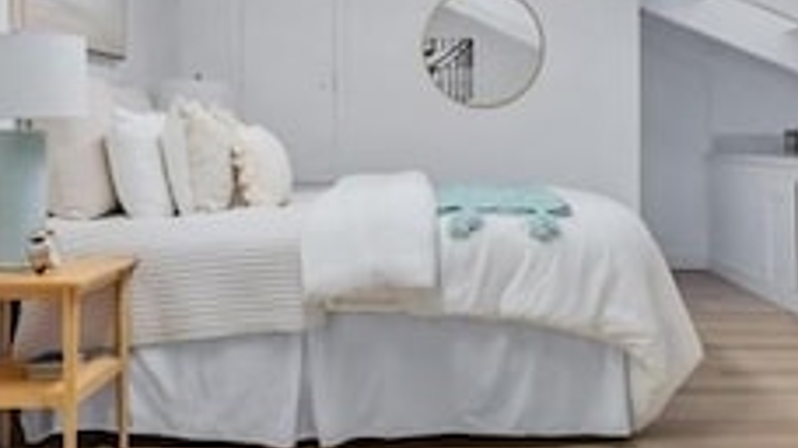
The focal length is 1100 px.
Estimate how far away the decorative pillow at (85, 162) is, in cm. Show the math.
Edge pixels: (75, 118), (83, 220)
Actual size: about 34.3 cm
Size in the image = sqrt((83 - 75)^2 + (220 - 118)^2) = 102 px
Depth = focal length * actual size / size in the image = 1100 * 34.3 / 102 = 369.9 cm
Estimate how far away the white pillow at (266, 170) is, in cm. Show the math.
Edge pixels: (262, 125), (262, 206)
Actual size: about 31.5 cm
Size in the image = 206 - 125 = 81 px
Depth = focal length * actual size / size in the image = 1100 * 31.5 / 81 = 427.8 cm
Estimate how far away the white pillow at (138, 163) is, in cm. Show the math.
Edge pixels: (133, 110), (143, 219)
Actual size: about 37.7 cm
Size in the image = sqrt((143 - 133)^2 + (219 - 110)^2) = 109 px
Depth = focal length * actual size / size in the image = 1100 * 37.7 / 109 = 380.5 cm
